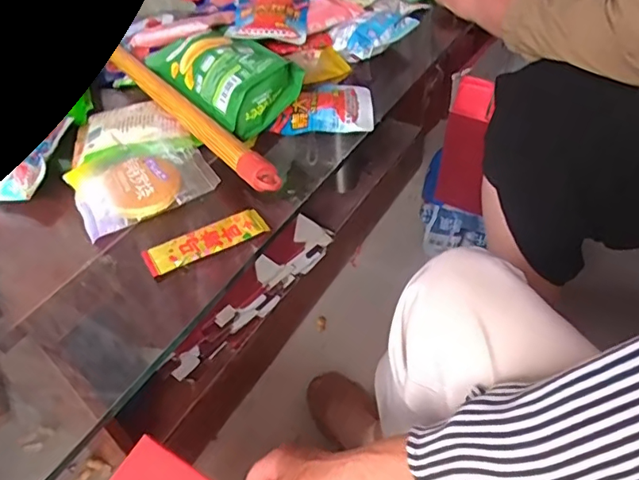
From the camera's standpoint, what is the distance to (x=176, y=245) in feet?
1.506

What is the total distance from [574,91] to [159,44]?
0.500 meters

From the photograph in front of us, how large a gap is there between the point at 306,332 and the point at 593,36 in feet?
2.130

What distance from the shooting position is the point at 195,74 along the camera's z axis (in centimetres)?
57.6

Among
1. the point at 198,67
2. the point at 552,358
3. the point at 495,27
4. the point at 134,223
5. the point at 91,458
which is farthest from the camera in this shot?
the point at 91,458

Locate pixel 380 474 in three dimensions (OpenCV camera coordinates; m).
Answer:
(0.043, 0.164, 0.367)

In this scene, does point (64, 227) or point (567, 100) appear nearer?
point (64, 227)

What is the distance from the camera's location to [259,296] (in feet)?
2.849

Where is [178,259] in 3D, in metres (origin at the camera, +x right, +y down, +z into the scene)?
(-0.121, 0.017, 0.449)

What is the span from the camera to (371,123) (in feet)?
1.895

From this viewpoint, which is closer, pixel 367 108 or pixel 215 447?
pixel 367 108

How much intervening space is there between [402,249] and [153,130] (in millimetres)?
719

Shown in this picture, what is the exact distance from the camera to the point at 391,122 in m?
1.163

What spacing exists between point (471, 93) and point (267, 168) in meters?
0.487

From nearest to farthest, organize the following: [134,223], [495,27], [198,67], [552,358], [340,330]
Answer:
[552,358] < [134,223] < [198,67] < [495,27] < [340,330]

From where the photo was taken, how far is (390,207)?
3.822 ft

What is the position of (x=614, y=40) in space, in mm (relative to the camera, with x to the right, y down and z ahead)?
(291, -196, 515)

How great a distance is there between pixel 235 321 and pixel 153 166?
1.251ft

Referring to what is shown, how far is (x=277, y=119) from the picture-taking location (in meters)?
0.585

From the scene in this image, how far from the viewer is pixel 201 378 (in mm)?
775

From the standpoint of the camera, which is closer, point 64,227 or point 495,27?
point 64,227

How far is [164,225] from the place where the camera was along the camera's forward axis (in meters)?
0.509

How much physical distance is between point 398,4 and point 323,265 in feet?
1.481
